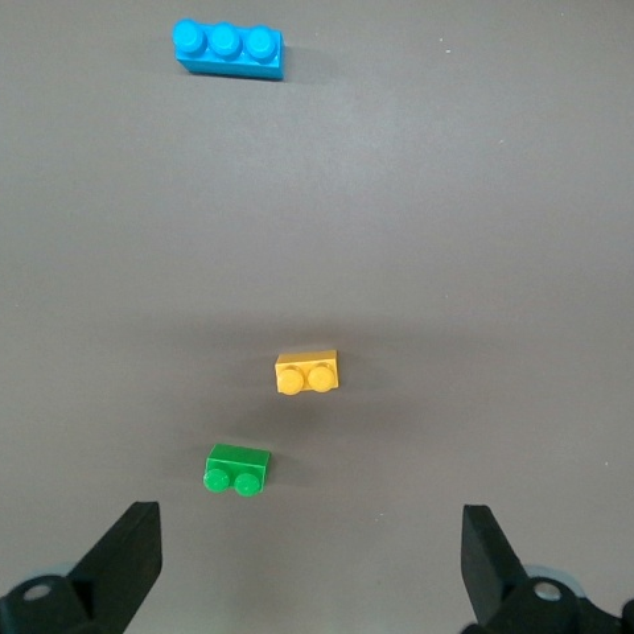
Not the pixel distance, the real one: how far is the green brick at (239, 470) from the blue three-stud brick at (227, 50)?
Approx. 40.2cm
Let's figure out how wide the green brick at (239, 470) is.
Approx. 6.6cm
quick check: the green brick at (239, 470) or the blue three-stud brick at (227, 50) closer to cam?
The blue three-stud brick
